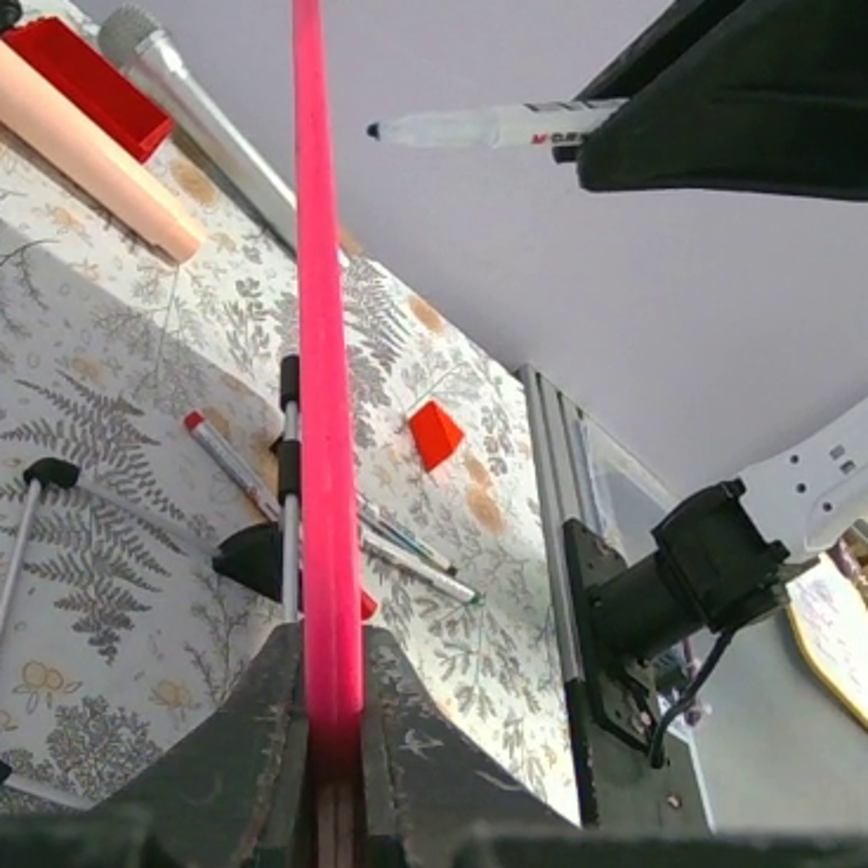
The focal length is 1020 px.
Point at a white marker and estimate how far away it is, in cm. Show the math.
Location: (515, 126)
Opposite edges: (369, 132), (604, 122)
Size in the image = sqrt((604 - 369)^2 + (132 - 122)^2) = 235 px
Physical size: about 5.9 cm
Distance = focal length * physical size / size in the image = 1020 * 5.9 / 235 = 25.6 cm
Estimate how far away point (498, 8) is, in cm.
75.2
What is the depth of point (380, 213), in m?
0.849
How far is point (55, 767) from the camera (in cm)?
36.1
